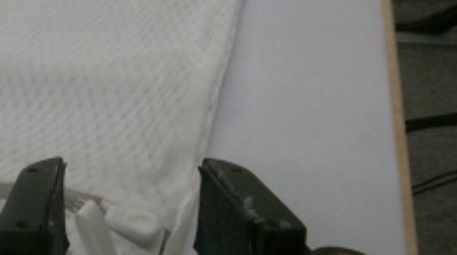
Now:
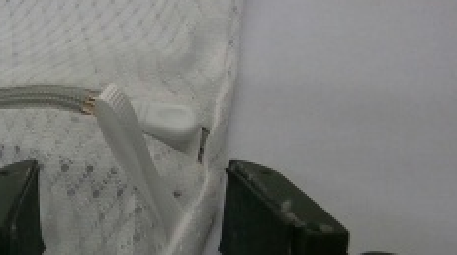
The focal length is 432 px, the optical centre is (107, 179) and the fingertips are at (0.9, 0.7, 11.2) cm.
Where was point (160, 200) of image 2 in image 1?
out of view
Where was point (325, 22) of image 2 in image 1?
[276, 149]
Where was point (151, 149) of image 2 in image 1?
[119, 248]
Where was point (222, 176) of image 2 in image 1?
out of view
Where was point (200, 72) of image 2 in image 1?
[170, 183]
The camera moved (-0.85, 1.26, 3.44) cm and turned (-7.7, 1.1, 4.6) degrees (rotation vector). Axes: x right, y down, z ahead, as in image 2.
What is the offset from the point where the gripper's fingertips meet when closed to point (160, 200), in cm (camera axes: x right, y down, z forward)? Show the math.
Same point in image 1: out of view, so can't triangulate
Depth by eye: about 9.8 cm
Right of the camera = (x - centre x) * depth / focal length = (160 - 107) * 9.8 / 432 = 1.2 cm
Down from the camera = (y - centre y) * depth / focal length = (200 - 179) * 9.8 / 432 = 0.5 cm
Offset = (right, down, depth) - fingertips = (1.2, 0.5, 9.8) - (0.9, 0.7, 11.2) = (0.3, -0.2, -1.4) cm
Between the fingers? yes
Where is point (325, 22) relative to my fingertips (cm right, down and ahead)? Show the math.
Same point in image 1: (276, 149)
Lens distortion: small
Corrected for the turn = (276, 149) rotated by (7.7, -1.1, -4.6) degrees = (265, 77)
Disparity in x = 265 - 325 = -60 px
Pixels from centre = 265 - 107 = 158 px
Depth = (focal length * move right - pixels from centre * move ahead) / disparity = (432 * (-0.85) - 158 * 3.44) / (-60) = (-367.2 - 543.52) / (-60) = -910.72 / (-60) = 15.2 cm
Right of the camera = (x - centre x) * depth / focal length = (325 - 107) * 15.2 / 432 = 7.7 cm
Down from the camera = (y - centre y) * depth / focal length = (22 - 179) * 15.2 / 432 = -5.5 cm
Offset = (right, down, depth) - fingertips = (7.7, -5.5, 15.2) - (0.9, 0.7, 11.2) = (6.8, -6.2, 4.0) cm
Between the fingers? no
